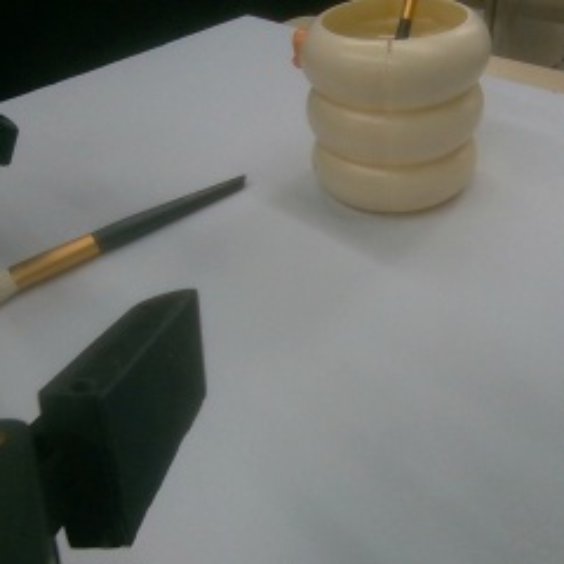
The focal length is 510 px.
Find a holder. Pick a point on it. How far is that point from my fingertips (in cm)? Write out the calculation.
Where the fingertips would meet: at (385, 311), depth ~ 11.2 cm
Holder: at (398, 106), depth ~ 25.6 cm
Forward = object depth - fingertip depth = 25.6 - 11.2 = 14.4 cm
Right of the fingertips ~ 1.8 cm
Down from the fingertips ~ -9.4 cm
Total distance = sqrt(forward**2 + right**2 + down**2) = sqrt(14.4**2 + 1.8**2 + (-9.4)**2) = 17.3 cm
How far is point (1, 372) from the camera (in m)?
0.236
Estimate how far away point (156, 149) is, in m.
0.384
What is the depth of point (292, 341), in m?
0.241
